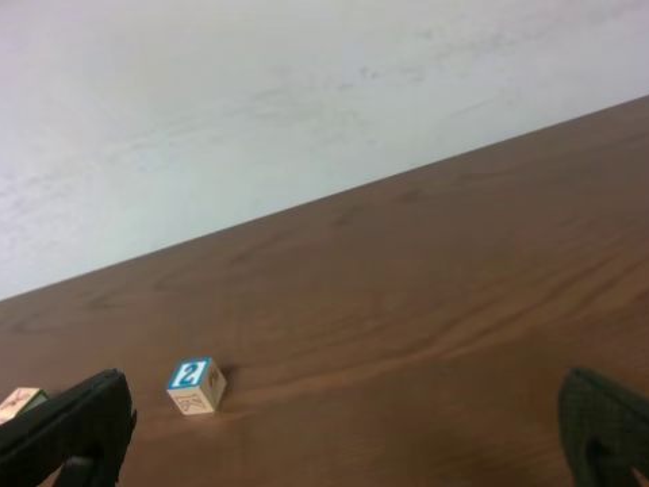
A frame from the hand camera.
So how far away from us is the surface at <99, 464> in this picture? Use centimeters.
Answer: Approximately 8.7 cm
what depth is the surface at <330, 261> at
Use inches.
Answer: Approximately 18.8 in
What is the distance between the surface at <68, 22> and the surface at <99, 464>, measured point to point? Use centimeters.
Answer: Approximately 61.6 cm
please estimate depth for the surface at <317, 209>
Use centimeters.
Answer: Approximately 60.0 cm
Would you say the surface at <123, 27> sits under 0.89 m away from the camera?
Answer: Yes
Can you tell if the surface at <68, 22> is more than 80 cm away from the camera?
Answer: No
